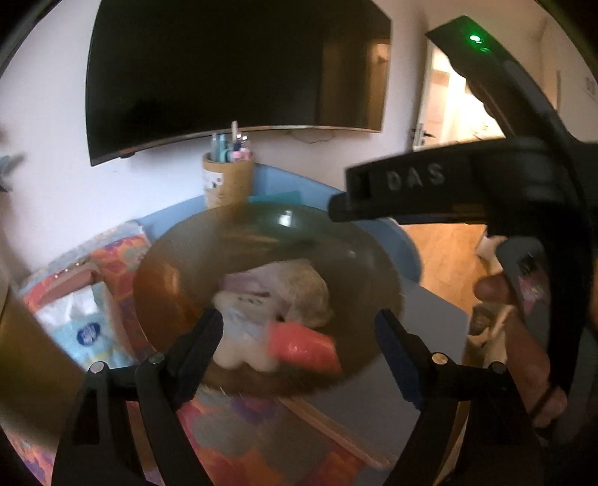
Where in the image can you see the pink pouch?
[305,347]

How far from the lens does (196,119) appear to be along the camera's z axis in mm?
312

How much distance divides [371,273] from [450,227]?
111.32 inches

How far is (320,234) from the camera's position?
32.3 cm

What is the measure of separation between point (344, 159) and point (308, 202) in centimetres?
61.0

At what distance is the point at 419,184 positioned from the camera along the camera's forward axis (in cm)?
7.0

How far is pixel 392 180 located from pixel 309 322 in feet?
0.54

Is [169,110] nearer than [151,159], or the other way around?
[169,110]

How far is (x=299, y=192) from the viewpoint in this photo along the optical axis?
1.402 ft

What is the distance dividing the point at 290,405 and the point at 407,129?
1.69 meters

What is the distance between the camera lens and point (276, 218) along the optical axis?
339mm

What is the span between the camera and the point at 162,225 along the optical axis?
388 mm

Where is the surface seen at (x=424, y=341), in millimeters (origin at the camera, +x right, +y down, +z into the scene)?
(161, 114, 239)

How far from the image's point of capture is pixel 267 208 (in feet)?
1.10

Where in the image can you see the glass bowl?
[179,261]

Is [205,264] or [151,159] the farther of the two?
[151,159]

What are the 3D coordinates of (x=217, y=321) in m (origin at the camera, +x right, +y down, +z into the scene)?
(-0.038, 0.034, 0.102)

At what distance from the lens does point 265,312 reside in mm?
217

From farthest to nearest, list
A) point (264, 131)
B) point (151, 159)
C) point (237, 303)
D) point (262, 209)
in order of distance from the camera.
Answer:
point (264, 131), point (151, 159), point (262, 209), point (237, 303)
